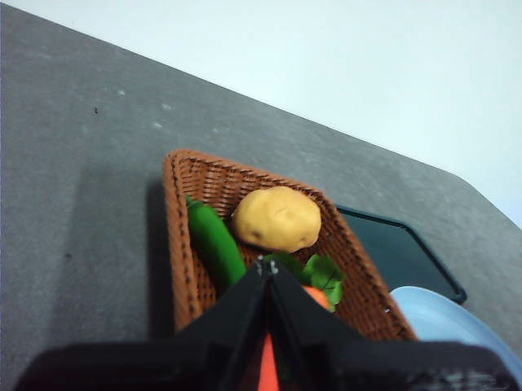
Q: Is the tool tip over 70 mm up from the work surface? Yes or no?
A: yes
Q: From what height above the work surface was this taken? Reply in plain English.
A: The lens's height over the work surface is 231 mm.
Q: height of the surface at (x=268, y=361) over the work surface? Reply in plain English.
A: The surface at (x=268, y=361) is 57 mm above the work surface.
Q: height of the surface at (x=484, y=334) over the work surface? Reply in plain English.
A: Relative to the work surface, the height of the surface at (x=484, y=334) is 18 mm.
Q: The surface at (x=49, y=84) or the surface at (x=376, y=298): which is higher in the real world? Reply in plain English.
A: Of the surface at (x=49, y=84) and the surface at (x=376, y=298), the surface at (x=376, y=298) is higher.
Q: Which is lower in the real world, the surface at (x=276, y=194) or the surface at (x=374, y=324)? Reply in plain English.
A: Of the surface at (x=276, y=194) and the surface at (x=374, y=324), the surface at (x=374, y=324) is lower.
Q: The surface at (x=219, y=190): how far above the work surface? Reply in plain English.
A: Measured up from the work surface, the surface at (x=219, y=190) is at 35 mm.
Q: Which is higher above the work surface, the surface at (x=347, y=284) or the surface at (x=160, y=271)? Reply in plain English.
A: The one that's higher is the surface at (x=347, y=284).
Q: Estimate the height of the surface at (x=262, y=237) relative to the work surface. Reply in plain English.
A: Relative to the work surface, the height of the surface at (x=262, y=237) is 40 mm.
